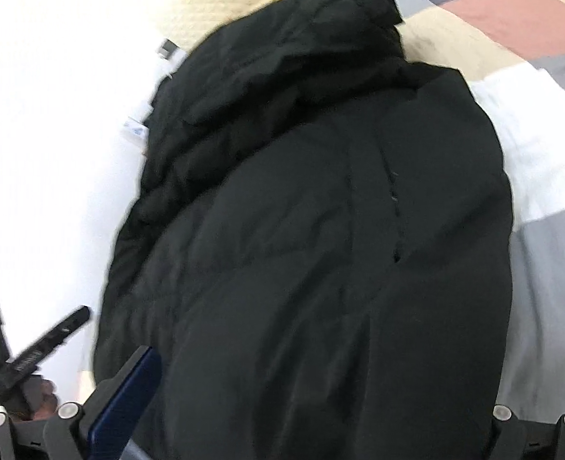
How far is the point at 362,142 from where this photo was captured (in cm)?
21.8

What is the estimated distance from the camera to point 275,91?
26.9 centimetres

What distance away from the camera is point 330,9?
210 mm

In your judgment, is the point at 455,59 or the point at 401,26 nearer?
the point at 455,59

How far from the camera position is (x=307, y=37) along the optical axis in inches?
8.97

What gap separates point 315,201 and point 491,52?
25.5 centimetres

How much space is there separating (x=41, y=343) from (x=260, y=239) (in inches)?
9.09

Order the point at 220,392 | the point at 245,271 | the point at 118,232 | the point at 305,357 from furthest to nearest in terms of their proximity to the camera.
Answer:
the point at 118,232 > the point at 245,271 > the point at 220,392 > the point at 305,357

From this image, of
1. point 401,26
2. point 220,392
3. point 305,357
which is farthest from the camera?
point 401,26

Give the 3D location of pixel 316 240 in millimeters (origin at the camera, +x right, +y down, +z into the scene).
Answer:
(21, 7, 187)

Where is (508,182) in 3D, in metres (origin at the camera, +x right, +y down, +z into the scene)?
(0.121, -0.029, 0.125)

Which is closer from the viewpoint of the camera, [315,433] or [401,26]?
[315,433]

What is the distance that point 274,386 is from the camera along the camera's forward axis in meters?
0.145

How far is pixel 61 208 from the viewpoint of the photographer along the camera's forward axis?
108.9 centimetres

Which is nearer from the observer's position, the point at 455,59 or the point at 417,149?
the point at 417,149

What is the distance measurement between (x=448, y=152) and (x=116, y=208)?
1.457 m

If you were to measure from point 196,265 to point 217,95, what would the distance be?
0.582ft

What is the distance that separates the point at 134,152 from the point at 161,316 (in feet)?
4.585

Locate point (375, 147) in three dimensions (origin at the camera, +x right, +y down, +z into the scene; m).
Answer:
(0.068, -0.062, 0.206)

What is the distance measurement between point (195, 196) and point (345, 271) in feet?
0.921

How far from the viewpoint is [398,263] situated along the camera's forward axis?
13.9cm

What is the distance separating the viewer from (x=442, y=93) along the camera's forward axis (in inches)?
7.36

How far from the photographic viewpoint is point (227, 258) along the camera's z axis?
0.764 feet
